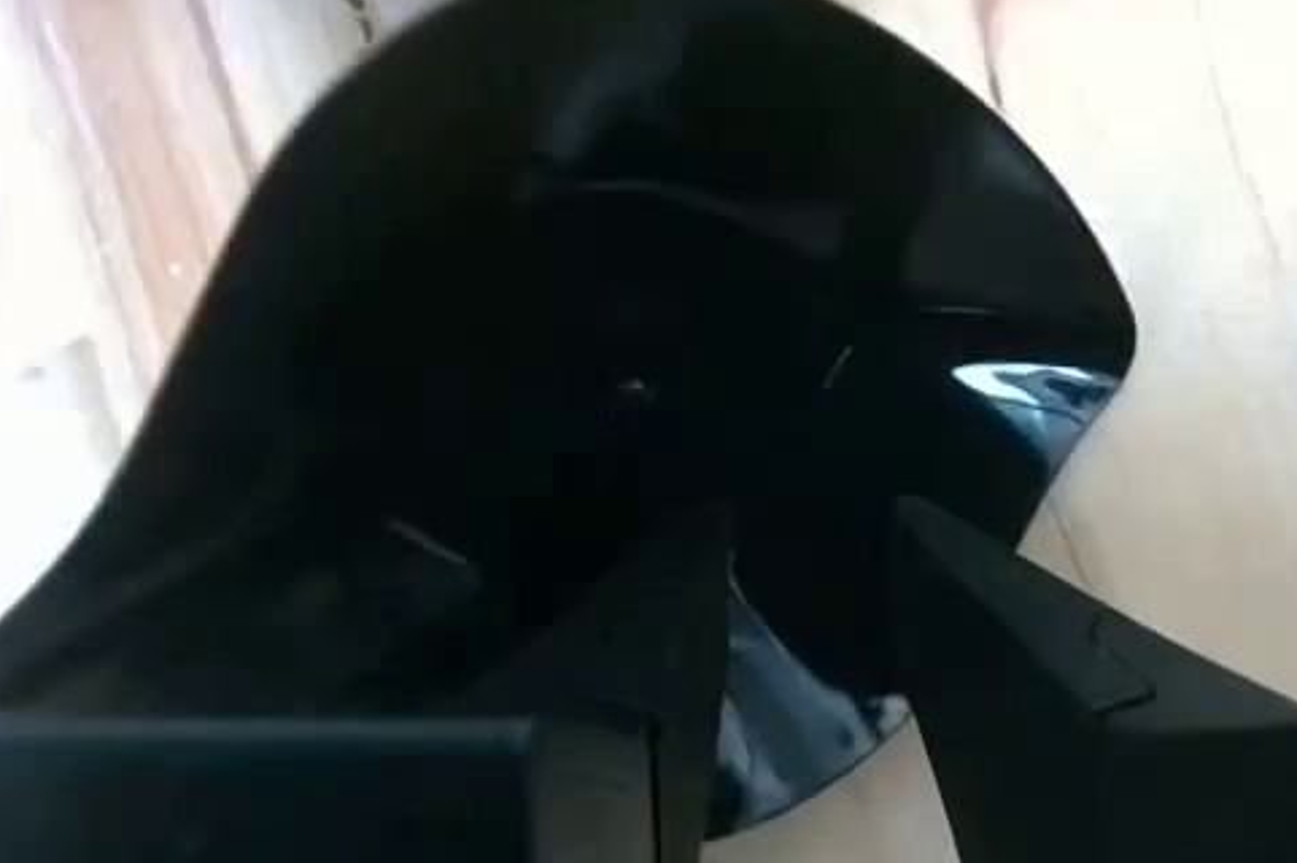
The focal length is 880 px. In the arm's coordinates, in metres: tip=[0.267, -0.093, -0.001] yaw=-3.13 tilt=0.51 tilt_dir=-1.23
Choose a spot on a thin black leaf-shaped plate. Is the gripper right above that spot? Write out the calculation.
Thin black leaf-shaped plate: pixel (661, 265)
Going straight down, the gripper lands at: (811, 530)
Error right in the picture ≈ -0.019 m
Error up in the picture ≈ 0.033 m
Picture right, in the arm's axes = (cos(yaw), sin(yaw)) = (cos(-3.13), sin(-3.13)) = (-1.000, -0.012)
Picture up, in the arm's axes = (-sin(yaw), cos(yaw)) = (0.012, -1.000)
Move = error right × picture right + error up × picture up = -0.019 × (-1.000, -0.012) + 0.033 × (0.012, -1.000) = (0.019, -0.033) m
Target = tip + move = (0.267, -0.093) + (0.019, -0.033) = (0.286, -0.126) m
Distance to move = √(0.019² + (-0.033)²) = 0.038 m
Lined up (within 0.02 m)? 0.038 ≥ 0.02, so no
